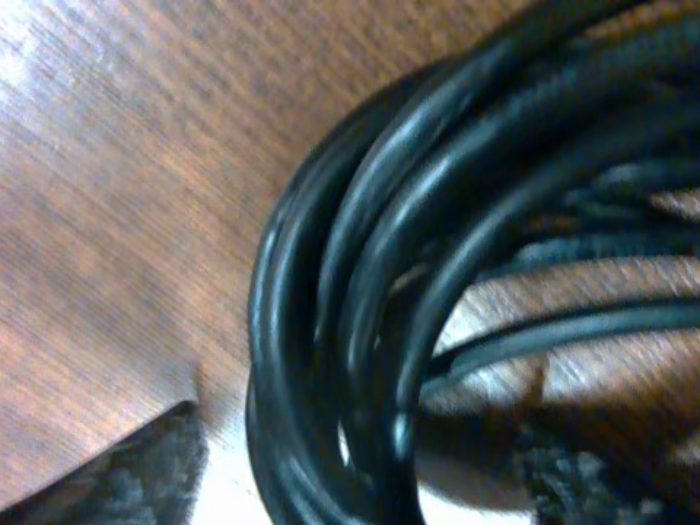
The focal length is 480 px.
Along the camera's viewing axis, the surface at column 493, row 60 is 6.7 centimeters out.
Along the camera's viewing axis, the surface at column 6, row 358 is 10.4 centimeters out.
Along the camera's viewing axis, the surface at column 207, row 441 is 11.0 centimeters out.
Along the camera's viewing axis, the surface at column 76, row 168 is 8.7 centimeters out.
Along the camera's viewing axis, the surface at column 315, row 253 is 7.7 centimeters out.
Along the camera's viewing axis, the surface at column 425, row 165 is 7.1 centimeters out.
